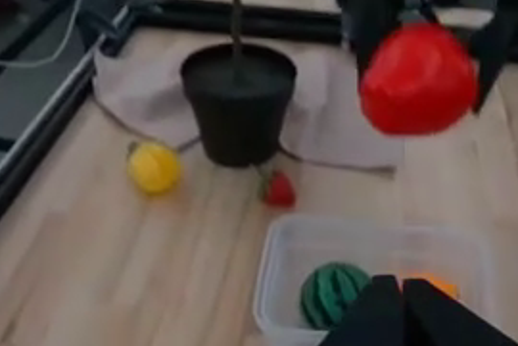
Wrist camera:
Q: How wide does the hand have to open to take the plant pot?
A: around 9.9 cm
Q: What's the 3D distance the strawberry at [275, 189] to the plant pot at [236, 93]?
A: around 10.8 cm
Q: Let's figure out how wide the yellow fruit at [152, 158] is.
A: around 5.1 cm
